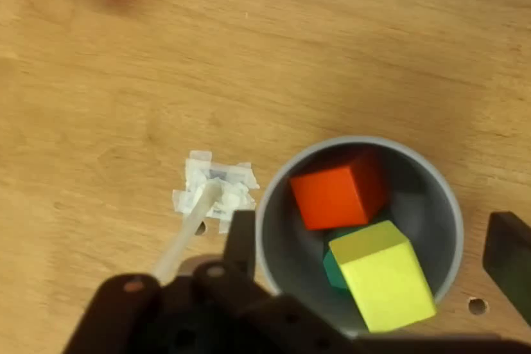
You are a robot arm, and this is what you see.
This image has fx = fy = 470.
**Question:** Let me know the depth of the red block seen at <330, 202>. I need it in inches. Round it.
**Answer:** 8 inches

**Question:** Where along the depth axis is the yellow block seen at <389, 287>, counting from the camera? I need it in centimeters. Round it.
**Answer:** 19 centimeters

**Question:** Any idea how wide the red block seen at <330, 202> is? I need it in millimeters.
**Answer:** 30 millimeters

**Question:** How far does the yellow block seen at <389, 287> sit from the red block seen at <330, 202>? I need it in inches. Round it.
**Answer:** 2 inches

